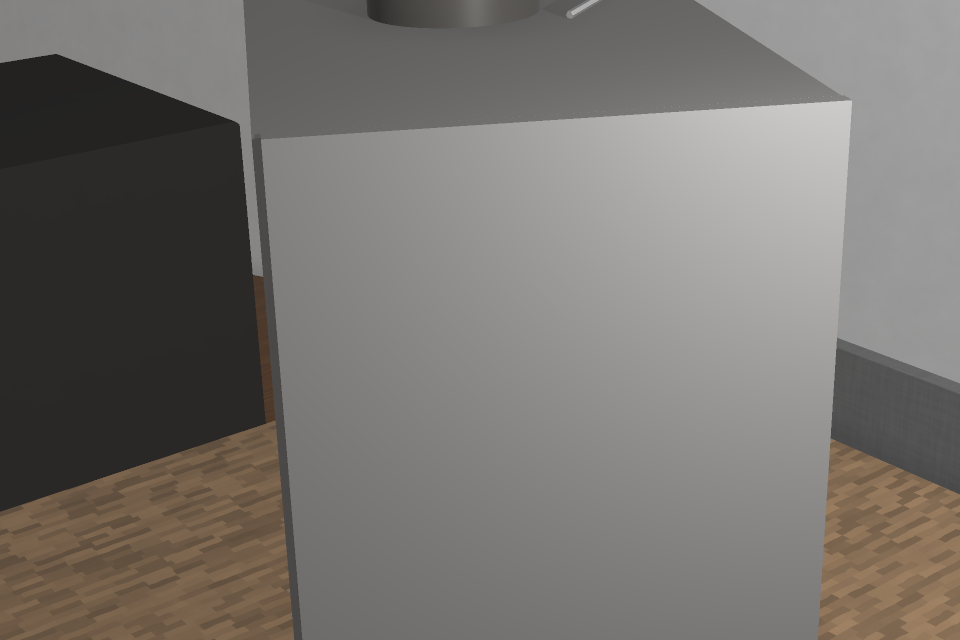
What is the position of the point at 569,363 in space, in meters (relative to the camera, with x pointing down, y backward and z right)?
(0.018, -0.638, 0.037)

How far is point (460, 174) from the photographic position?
0.60m

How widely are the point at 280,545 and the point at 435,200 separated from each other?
0.88m

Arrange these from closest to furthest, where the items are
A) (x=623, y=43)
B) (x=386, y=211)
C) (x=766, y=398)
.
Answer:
(x=386, y=211) → (x=766, y=398) → (x=623, y=43)

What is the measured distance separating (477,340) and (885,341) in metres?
2.60

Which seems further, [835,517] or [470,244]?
[835,517]

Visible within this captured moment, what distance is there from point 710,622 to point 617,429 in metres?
0.11

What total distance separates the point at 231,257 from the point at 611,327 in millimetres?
1471

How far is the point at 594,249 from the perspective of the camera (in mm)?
621

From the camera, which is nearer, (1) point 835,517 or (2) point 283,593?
(2) point 283,593

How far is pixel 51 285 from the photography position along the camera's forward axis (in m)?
1.91

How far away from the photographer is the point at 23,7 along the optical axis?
13.060 feet

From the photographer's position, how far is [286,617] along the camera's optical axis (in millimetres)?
1319

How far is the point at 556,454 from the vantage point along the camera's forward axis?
65.3 cm

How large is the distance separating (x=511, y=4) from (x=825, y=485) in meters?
0.28

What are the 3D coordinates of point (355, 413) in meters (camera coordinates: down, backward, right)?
(0.038, -0.632, -0.051)

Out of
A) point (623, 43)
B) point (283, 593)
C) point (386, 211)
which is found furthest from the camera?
point (283, 593)

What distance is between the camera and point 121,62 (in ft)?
12.71

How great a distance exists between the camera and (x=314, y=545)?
65.2cm

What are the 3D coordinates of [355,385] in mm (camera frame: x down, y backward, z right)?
(26, -627, -50)

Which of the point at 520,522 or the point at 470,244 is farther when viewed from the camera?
the point at 520,522

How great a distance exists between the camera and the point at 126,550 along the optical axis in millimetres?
1431

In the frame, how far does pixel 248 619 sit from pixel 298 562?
2.272 ft
